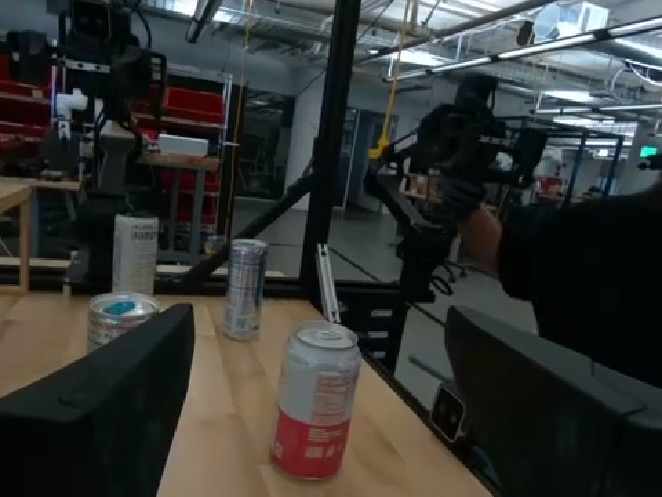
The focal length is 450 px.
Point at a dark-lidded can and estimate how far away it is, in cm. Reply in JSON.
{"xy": [247, 268], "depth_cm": 61.4}
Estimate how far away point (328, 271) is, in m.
0.804
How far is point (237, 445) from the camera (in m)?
0.410
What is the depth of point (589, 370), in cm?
7.2
